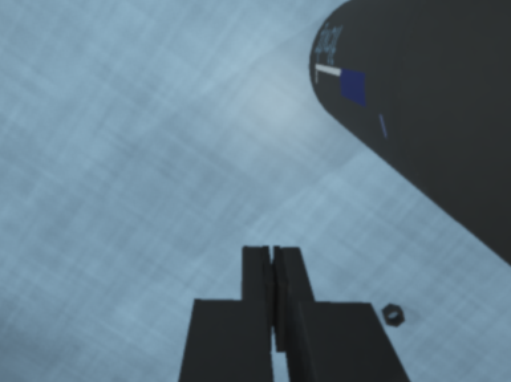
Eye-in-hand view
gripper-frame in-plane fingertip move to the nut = 7 cm right, 6 cm down
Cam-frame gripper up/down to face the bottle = Up
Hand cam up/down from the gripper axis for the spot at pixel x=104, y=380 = Down
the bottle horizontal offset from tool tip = 2 cm right
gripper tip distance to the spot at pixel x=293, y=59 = 10 cm
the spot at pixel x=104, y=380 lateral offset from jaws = 9 cm left
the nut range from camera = 21 cm
